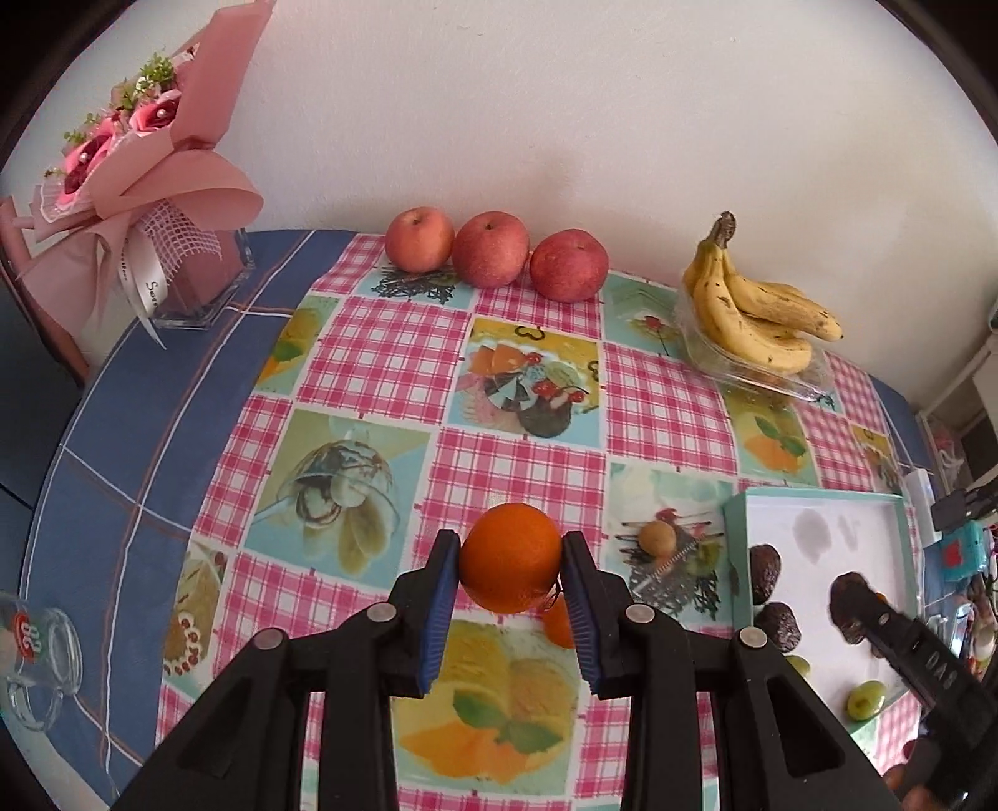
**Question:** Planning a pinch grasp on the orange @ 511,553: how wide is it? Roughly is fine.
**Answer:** Just about 3 cm.

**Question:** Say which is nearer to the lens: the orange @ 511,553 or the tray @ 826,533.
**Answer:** Going with the orange.

